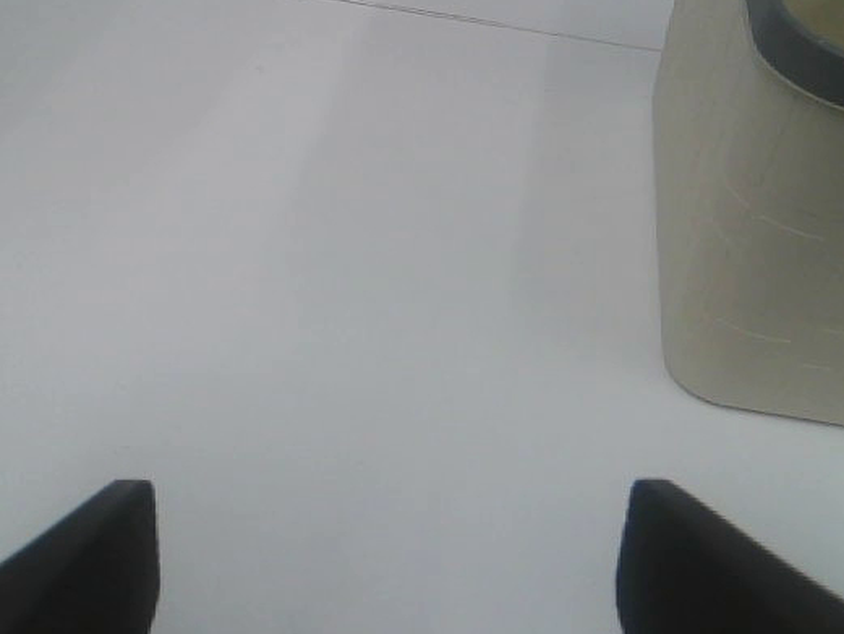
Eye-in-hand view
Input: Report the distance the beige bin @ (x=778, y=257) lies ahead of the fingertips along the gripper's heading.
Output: 23.0 cm
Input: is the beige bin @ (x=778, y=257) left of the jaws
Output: no
